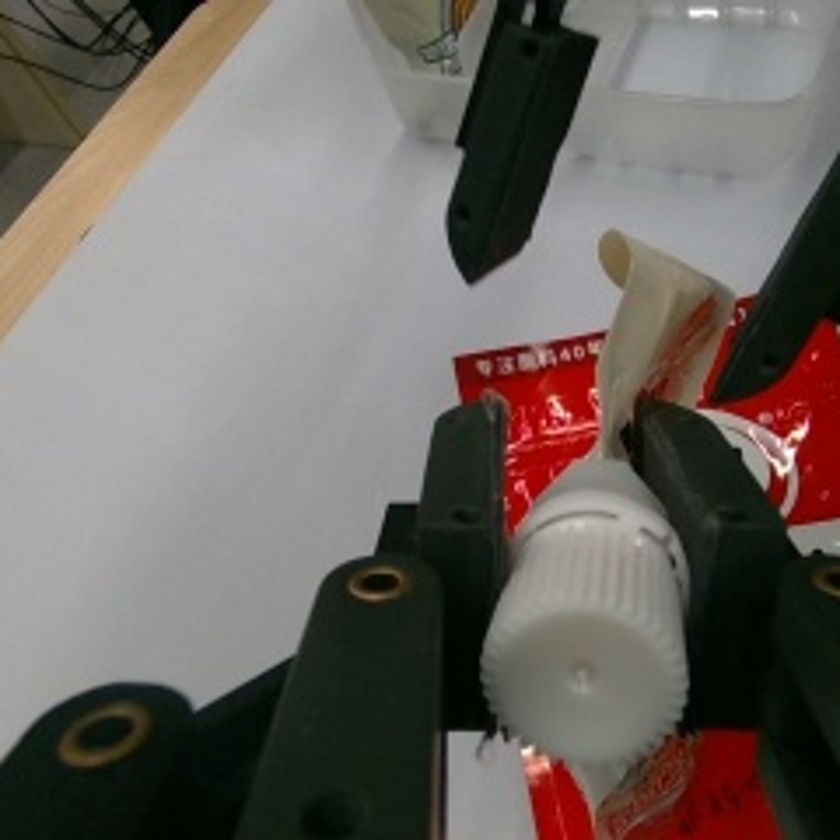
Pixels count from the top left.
Operator: Assuming the lens faces south, is the white screw cap seen at (586, 638) west or east of the red seasoning packet seen at (806, 435)?
(A) west
(B) east
Robot: B
Operator: With equal real widths, which would appear narrower in the image: the white screw cap seen at (586, 638) or the red seasoning packet seen at (806, 435)?
(A) the red seasoning packet
(B) the white screw cap
Robot: A
Operator: If a photographer sorted just the red seasoning packet seen at (806, 435) and the white screw cap seen at (586, 638) into near and far layers, would the white screw cap seen at (586, 638) go in the background or the foreground?
(A) the foreground
(B) the background
Robot: A
Operator: If you covered the half of the photo that doesn't show the white screw cap seen at (586, 638), which half would stay visible, right or left?
(A) left
(B) right
Robot: B
